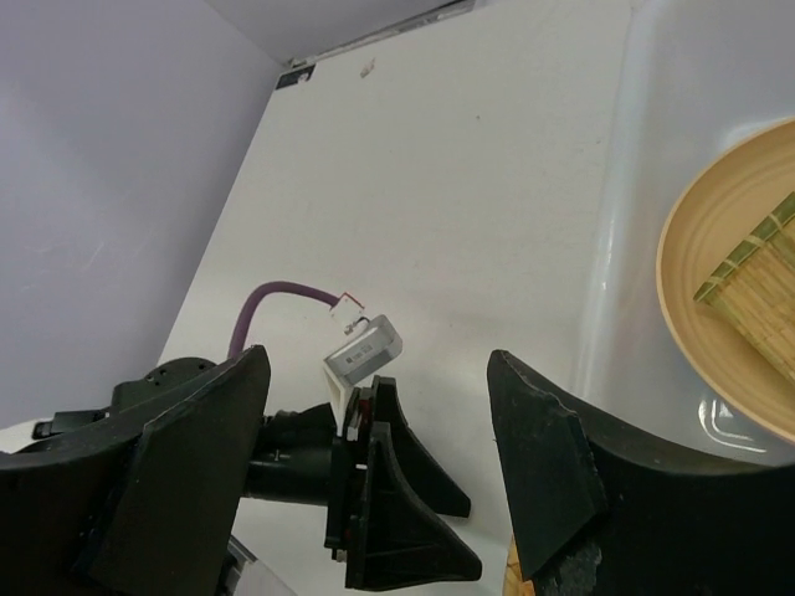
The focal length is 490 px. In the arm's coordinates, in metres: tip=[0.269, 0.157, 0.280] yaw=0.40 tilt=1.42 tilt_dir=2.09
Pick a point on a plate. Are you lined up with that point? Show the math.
Plate: at (721, 237)
Spot straight below the gripper: (623, 473)
Offset right in the picture ≈ 0.098 m
Offset up in the picture ≈ 0.116 m
Picture right, in the arm's axes = (cos(yaw), sin(yaw)) = (cos(0.40), sin(0.40)) = (0.921, 0.389)
Picture up, in the arm's axes = (-sin(yaw), cos(yaw)) = (-0.389, 0.921)
Move = offset right · picture right + offset up · picture up = 0.098 · (0.921, 0.389) + 0.116 · (-0.389, 0.921) = (0.045, 0.145) m
Goal = tip + move = (0.269, 0.157) + (0.045, 0.145) = (0.314, 0.302) m
Distance to move = √(0.045² + 0.145²) = 0.152 m
Lined up (within 0.02 m)? 0.152 ≥ 0.02, so no
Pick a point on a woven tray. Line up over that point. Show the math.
Woven tray: at (760, 279)
Spot straight below the gripper: (623, 473)
Offset right in the picture ≈ 0.107 m
Offset up in the picture ≈ 0.079 m
Picture right, in the arm's axes = (cos(yaw), sin(yaw)) = (cos(0.40), sin(0.40)) = (0.921, 0.389)
Picture up, in the arm's axes = (-sin(yaw), cos(yaw)) = (-0.389, 0.921)
Move = offset right · picture right + offset up · picture up = 0.107 · (0.921, 0.389) + 0.079 · (-0.389, 0.921) = (0.068, 0.114) m
Goal = tip + move = (0.269, 0.157) + (0.068, 0.114) = (0.337, 0.271) m
Distance to move = √(0.068² + 0.114²) = 0.133 m
Lined up already (within 0.02 m)? 0.133 ≥ 0.02, so no
